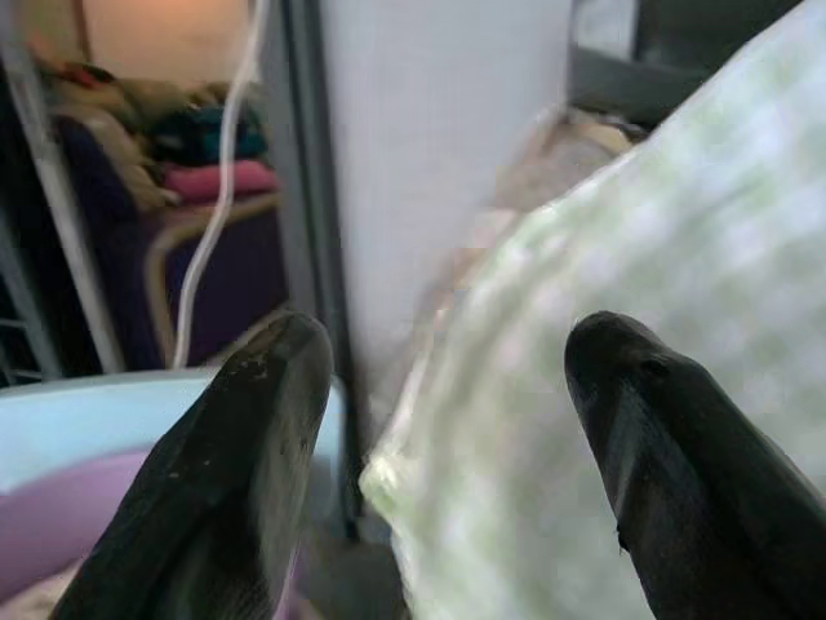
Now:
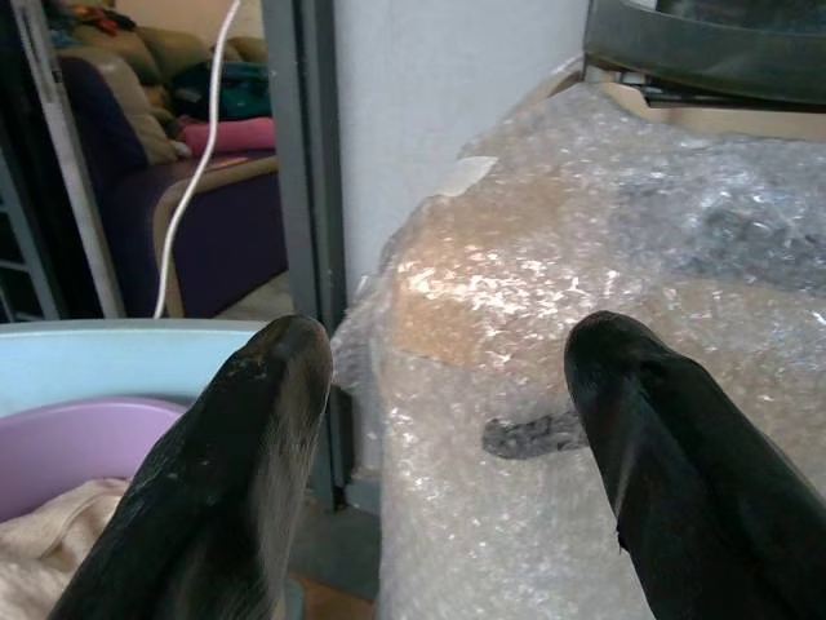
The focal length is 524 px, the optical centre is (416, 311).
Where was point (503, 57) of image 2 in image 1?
[487, 99]
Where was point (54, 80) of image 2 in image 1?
[48, 140]
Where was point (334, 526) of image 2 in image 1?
[350, 561]
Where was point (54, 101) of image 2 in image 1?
[47, 159]
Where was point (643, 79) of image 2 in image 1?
[622, 119]
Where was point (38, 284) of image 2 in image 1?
[35, 341]
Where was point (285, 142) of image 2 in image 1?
[283, 189]
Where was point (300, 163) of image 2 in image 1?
[298, 207]
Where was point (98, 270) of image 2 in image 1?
[95, 321]
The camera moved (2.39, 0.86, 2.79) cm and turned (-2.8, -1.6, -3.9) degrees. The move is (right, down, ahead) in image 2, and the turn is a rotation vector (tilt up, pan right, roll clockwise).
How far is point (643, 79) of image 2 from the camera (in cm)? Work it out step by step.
Match in image 1: (622, 119)
Lens distortion: small
Corrected for the turn = (622, 119) rotated by (2.8, 1.6, 3.9) degrees = (657, 102)
Parallax in y = 102 - 79 = 23 px
Pixels from centre = 102 - 311 = -209 px
Depth = (focal length · move down - pixels from centre · move ahead) / parallax = (524 · 0.86 - (-209) · 2.79) / 23 = (450.64 - (-583.11)) / 23 = 1033.75 / 23 = 44.9 cm
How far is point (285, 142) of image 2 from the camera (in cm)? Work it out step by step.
Match in image 1: (283, 189)
Lens distortion: small
Corrected for the turn = (283, 189) rotated by (2.8, 1.6, 3.9) degrees = (306, 154)
Parallax in x = 306 - 285 = 21 px
Pixels from centre = 306 - 416 = -110 px
Depth = (focal length · move right - pixels from centre · move ahead) / parallax = (524 · 2.39 - (-110) · 2.79) / 21 = (1252.36 - (-306.9)) / 21 = 1559.26 / 21 = 74.3 cm
